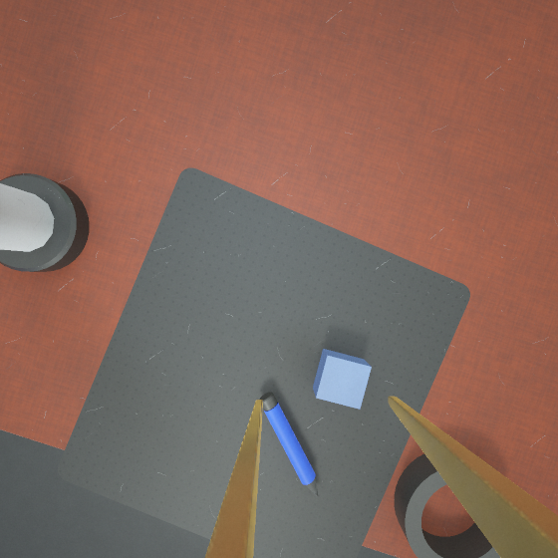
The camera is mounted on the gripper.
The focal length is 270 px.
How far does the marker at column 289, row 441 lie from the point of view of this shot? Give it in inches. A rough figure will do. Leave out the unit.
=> 10
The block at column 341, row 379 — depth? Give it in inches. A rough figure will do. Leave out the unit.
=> 10
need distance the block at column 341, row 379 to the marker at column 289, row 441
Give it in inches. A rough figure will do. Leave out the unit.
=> 3
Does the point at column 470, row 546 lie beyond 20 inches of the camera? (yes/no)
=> no
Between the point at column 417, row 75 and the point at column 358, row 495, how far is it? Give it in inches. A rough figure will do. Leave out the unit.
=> 17
